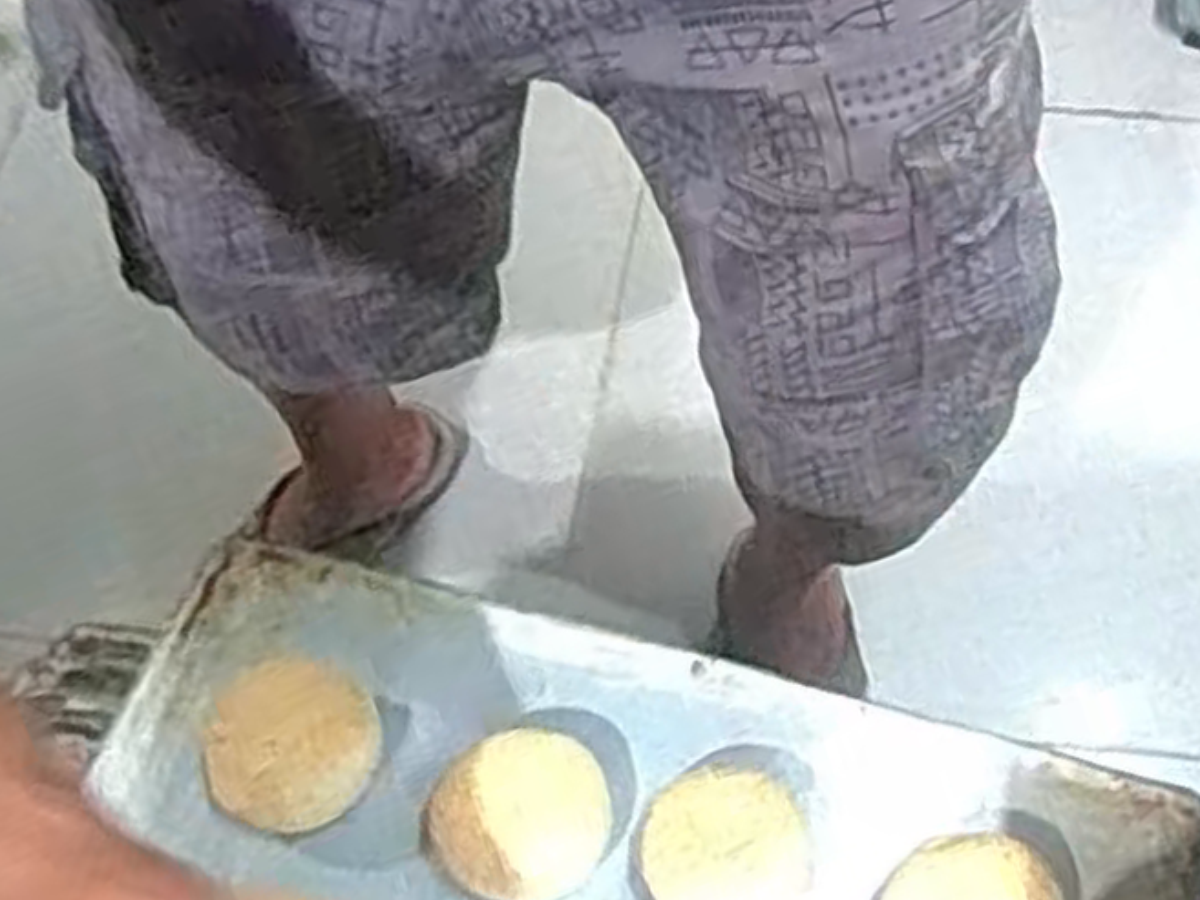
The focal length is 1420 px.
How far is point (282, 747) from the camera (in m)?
0.41
